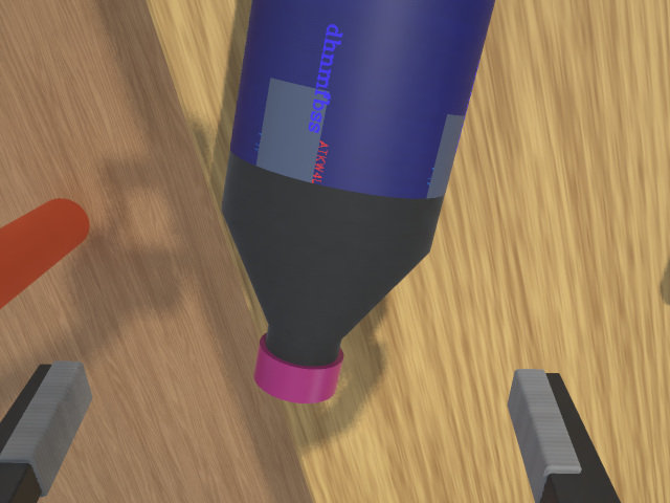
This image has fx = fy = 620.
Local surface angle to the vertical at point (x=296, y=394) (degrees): 89 deg
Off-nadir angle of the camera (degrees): 18 deg
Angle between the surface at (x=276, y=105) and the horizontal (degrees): 40 deg
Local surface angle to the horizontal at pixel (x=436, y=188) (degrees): 53 deg
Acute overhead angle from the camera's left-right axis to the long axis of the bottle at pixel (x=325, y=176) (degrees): 79 deg
